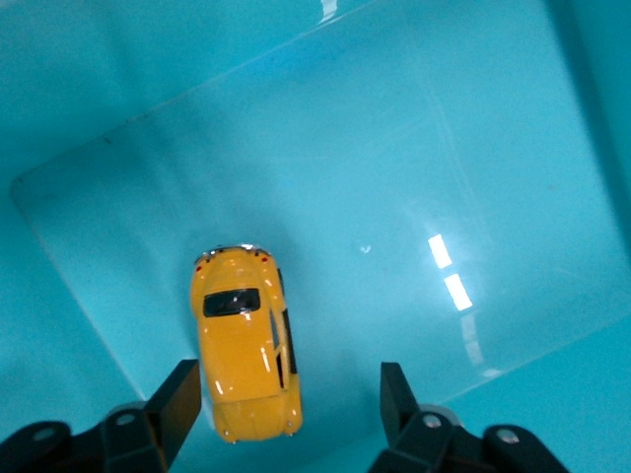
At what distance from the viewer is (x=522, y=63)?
7.75 inches

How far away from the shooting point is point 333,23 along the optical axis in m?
0.186

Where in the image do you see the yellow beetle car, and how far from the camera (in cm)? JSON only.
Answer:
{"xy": [244, 345], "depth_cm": 17.4}

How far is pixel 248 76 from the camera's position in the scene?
0.620 ft

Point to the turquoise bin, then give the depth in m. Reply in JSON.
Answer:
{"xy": [90, 59], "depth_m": 0.130}

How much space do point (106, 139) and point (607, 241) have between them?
27.9 cm

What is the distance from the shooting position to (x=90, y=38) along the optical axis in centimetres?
12.0

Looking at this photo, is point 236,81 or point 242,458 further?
point 242,458

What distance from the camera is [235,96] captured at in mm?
190

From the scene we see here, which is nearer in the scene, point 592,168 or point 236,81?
point 236,81

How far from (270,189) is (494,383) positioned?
0.168 meters

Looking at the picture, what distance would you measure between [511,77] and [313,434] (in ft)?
0.744

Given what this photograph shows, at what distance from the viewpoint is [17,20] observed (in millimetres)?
100

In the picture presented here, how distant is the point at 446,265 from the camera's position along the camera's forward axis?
0.213 m

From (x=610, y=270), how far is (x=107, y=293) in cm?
28.4

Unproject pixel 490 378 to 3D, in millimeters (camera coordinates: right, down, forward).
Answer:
(101, 83, 222)

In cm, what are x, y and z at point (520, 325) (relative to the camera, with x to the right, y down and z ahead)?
(11.9, 5.1, 22.2)

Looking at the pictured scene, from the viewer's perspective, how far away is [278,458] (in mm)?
225
